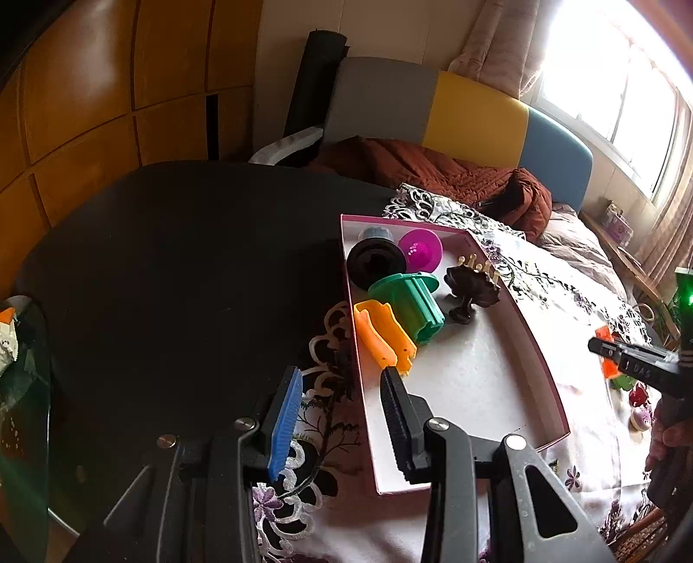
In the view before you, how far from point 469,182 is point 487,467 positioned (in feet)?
2.644

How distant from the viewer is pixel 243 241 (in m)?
0.317

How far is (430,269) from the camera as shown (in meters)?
0.294

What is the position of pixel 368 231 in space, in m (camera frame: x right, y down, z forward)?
(0.030, -0.077, 0.281)

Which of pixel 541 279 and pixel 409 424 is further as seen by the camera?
pixel 541 279

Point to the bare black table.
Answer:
(173,260)

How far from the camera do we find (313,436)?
17.3cm

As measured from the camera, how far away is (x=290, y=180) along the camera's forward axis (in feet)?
1.512

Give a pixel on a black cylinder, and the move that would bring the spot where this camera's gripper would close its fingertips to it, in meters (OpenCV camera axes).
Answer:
[374,260], offset (0.033, -0.075, 0.126)

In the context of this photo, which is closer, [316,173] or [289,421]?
[289,421]

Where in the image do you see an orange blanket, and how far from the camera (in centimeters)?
[432,169], 70.1 centimeters

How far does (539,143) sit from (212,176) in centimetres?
110.7

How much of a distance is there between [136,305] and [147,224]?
7.25 inches

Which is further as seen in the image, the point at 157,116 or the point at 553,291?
the point at 157,116

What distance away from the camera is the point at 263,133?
1191 mm

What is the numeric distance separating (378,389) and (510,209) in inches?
26.89

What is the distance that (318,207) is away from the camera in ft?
1.297

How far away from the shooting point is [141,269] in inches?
10.34

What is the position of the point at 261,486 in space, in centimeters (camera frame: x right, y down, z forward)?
(-5.2, 12.2, 14.0)

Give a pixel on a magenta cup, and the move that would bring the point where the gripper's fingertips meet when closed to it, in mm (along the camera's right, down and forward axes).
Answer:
[420,248], offset (92, -97, 165)

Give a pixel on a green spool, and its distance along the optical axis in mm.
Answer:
(411,303), 229 mm

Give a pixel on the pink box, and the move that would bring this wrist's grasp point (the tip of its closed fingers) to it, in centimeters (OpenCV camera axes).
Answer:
(353, 347), offset (1.0, -0.1, 6.7)

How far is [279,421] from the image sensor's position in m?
0.080
